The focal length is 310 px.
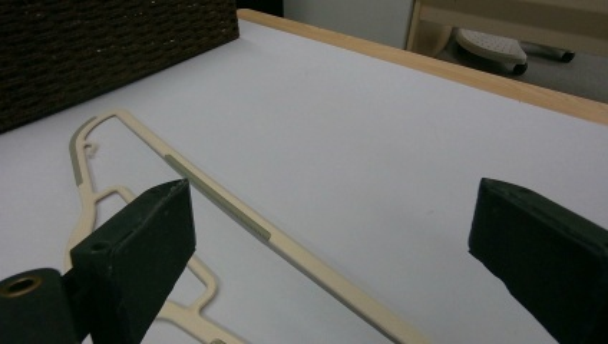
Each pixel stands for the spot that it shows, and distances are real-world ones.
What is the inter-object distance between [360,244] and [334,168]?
8.4cm

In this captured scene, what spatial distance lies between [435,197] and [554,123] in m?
0.185

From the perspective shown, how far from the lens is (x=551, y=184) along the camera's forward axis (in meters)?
0.270

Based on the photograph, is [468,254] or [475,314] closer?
[475,314]

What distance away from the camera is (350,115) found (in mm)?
356

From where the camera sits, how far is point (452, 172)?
284 mm

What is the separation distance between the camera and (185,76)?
43.7cm

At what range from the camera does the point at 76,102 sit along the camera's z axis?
388 millimetres

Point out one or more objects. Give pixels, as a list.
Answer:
- flat hanger (215,194)

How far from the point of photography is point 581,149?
0.986 feet

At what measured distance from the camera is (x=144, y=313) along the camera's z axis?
68 mm

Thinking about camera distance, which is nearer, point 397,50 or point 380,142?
point 380,142

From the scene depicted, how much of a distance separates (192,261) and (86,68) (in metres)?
0.307

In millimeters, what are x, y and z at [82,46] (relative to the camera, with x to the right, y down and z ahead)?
(-261, -148, 364)

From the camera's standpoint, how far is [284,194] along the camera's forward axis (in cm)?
27.3

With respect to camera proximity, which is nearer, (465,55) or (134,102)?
(134,102)

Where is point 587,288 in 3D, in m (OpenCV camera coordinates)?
(0.057, 0.024, 0.063)

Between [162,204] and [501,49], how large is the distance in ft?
6.352
